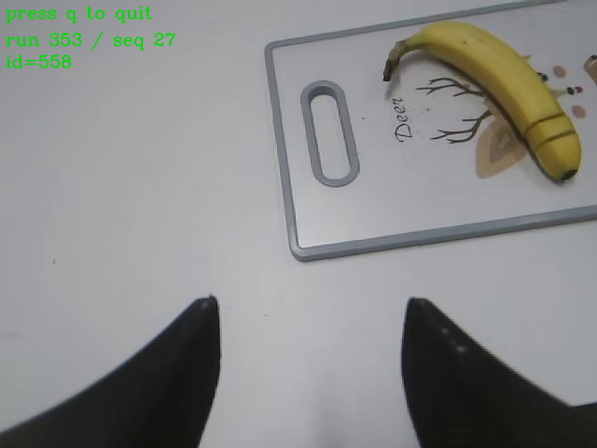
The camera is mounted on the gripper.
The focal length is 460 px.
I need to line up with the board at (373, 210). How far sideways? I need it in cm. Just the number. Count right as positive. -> 5.5
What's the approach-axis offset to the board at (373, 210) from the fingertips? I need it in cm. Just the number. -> 24.1
